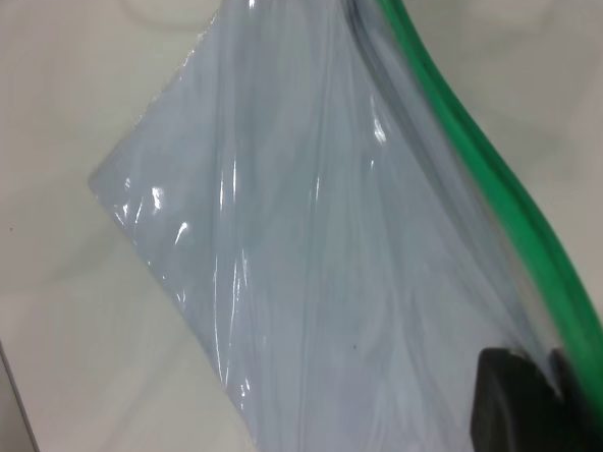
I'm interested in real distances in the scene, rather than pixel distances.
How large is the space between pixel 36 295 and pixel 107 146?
10.8cm

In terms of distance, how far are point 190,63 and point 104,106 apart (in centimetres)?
6.7

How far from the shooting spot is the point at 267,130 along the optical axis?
1.179ft

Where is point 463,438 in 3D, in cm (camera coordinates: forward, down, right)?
(28.6, 9.7, 7.4)

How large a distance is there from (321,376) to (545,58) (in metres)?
0.194

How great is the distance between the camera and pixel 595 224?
29.3 centimetres

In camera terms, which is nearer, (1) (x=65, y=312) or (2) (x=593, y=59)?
(2) (x=593, y=59)

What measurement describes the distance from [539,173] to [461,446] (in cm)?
13.3

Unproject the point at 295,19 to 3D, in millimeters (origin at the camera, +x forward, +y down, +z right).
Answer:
(364, -121, -3)

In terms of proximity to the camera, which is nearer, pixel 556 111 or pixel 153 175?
pixel 556 111

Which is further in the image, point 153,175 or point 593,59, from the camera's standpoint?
point 153,175

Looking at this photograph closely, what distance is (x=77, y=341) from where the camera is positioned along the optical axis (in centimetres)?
38.8

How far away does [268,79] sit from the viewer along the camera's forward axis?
0.365 metres

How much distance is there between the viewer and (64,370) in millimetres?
388

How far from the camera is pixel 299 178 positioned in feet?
1.132

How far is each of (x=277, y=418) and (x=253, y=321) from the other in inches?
2.09

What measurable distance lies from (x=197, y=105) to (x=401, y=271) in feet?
0.547

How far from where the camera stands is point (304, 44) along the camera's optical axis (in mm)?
359

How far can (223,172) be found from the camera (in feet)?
1.204

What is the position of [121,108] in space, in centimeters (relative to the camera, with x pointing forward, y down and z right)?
(40.2, -7.7, -11.7)

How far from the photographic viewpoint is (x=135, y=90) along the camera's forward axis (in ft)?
1.314
